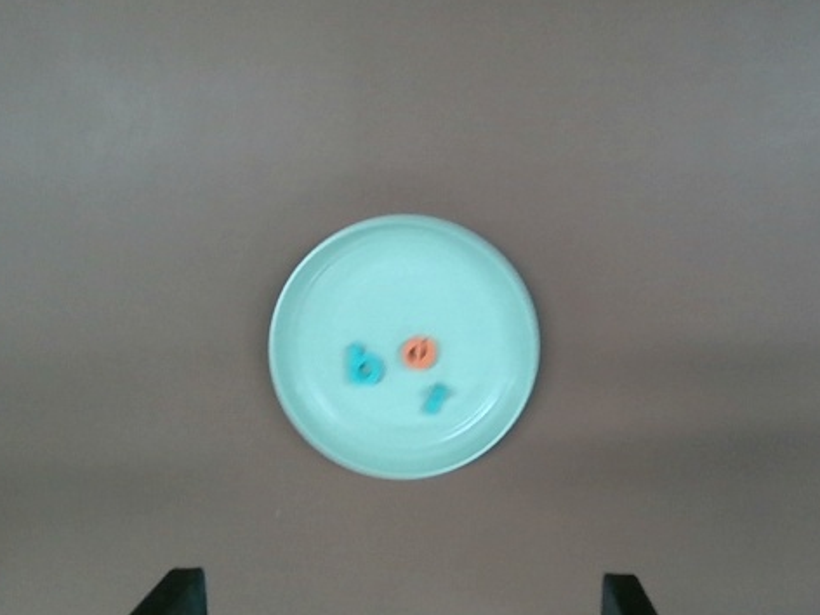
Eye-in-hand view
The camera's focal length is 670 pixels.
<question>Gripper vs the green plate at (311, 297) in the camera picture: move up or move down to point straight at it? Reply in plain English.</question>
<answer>Up in the wrist-cam view.</answer>
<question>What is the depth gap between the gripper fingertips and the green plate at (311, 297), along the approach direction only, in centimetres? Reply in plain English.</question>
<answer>Roughly 34.8 cm ahead of the tips.</answer>
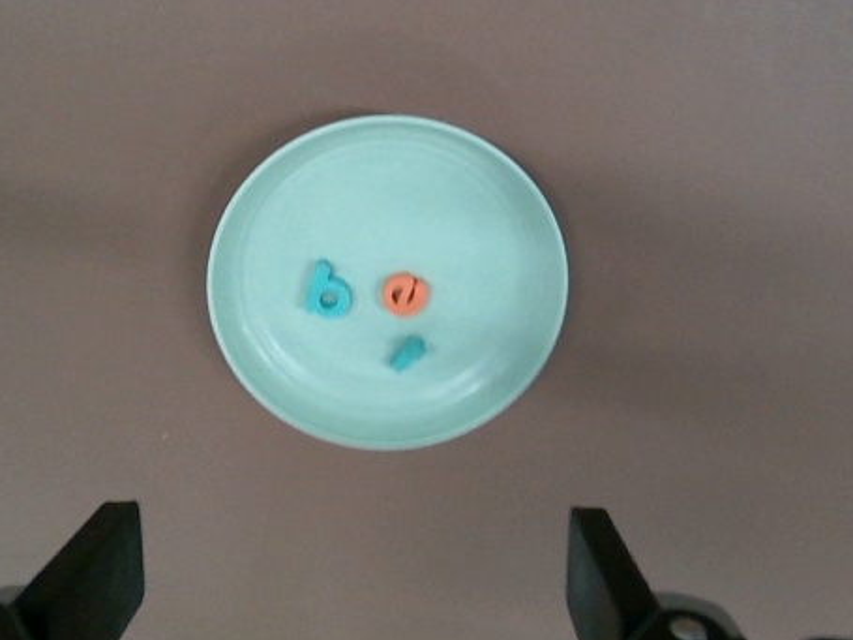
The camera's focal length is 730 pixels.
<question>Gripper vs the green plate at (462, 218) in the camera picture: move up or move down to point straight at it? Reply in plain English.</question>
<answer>Up in the wrist-cam view.</answer>
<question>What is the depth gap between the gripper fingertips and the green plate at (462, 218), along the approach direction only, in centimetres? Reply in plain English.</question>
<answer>Roughly 24.8 cm ahead of the tips.</answer>
